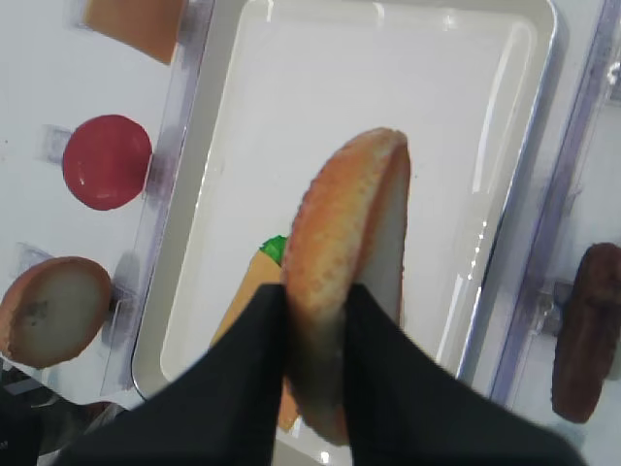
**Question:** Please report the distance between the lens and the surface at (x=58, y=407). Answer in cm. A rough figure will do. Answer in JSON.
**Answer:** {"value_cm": 51}

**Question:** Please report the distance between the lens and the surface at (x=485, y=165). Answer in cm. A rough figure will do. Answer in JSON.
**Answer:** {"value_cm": 31}

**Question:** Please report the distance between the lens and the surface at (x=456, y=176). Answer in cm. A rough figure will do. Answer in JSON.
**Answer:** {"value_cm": 32}

